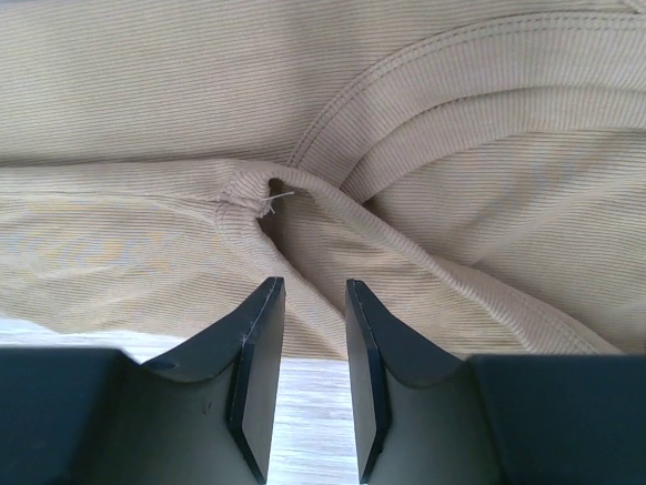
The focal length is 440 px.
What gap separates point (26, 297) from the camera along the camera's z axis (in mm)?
249

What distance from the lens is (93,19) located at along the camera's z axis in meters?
0.173

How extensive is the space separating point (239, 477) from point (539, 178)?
0.497 ft

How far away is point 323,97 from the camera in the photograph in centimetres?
17.1

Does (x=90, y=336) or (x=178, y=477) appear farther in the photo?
(x=90, y=336)

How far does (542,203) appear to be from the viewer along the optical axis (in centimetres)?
17.4

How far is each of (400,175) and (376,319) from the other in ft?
0.301

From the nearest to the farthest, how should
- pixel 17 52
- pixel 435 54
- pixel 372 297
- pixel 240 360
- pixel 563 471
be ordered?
pixel 563 471
pixel 240 360
pixel 372 297
pixel 435 54
pixel 17 52

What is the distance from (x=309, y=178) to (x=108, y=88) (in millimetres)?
100

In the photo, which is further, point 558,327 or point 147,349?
point 147,349

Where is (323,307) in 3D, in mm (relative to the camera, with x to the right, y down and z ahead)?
(0, 31, 206)

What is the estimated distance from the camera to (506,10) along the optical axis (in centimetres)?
14.7

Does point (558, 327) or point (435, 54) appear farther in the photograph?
point (558, 327)

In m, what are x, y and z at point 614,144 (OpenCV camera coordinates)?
(0.108, -0.036, 0.160)

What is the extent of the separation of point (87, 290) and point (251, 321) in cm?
18.0

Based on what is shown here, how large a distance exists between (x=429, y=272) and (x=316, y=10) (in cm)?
11.7

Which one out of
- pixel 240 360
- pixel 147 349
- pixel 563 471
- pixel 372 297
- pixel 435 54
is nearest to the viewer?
pixel 563 471

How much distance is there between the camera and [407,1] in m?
0.151

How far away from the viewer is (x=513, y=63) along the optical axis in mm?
153

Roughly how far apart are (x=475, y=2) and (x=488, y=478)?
0.517ft

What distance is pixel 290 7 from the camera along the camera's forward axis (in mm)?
159

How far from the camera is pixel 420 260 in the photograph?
180 millimetres

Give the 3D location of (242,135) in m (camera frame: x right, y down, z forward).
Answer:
(-0.034, -0.045, 0.184)
